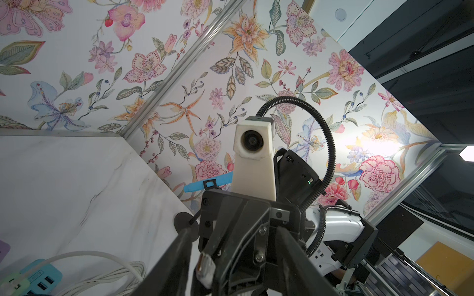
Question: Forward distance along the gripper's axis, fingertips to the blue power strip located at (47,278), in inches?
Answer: 3.0

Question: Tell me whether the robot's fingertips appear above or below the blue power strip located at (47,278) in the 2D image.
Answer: above

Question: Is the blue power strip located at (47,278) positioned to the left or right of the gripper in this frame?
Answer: left

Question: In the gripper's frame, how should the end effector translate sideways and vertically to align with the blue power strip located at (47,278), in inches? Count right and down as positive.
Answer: [-11.2, 7.7]

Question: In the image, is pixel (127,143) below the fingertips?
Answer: no

